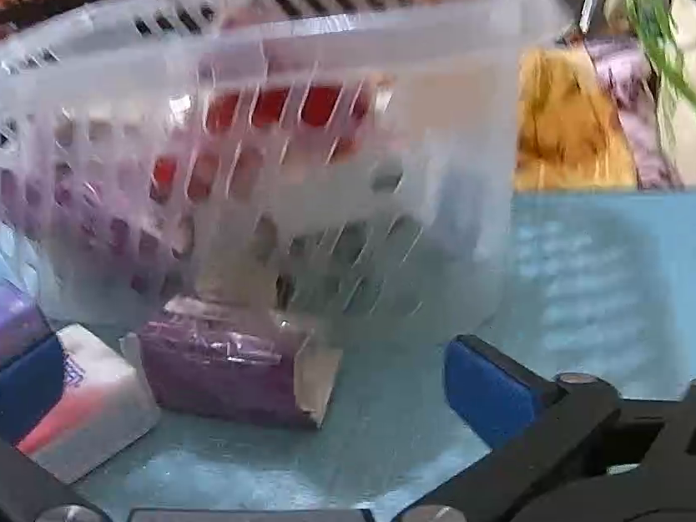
With the basket located at (302, 136) as the reference, the purple box located at (1, 313) lies to the left in the picture.
Which way the purple packet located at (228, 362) moves to reach the purple box located at (1, 313), left or right in the image: left.
In this shot, the vertical image direction of the basket located at (302, 136) with respect to the purple packet is up.
Toward the basket located at (302, 136), the purple box located at (1, 313) must move in the image in this vertical direction: up.
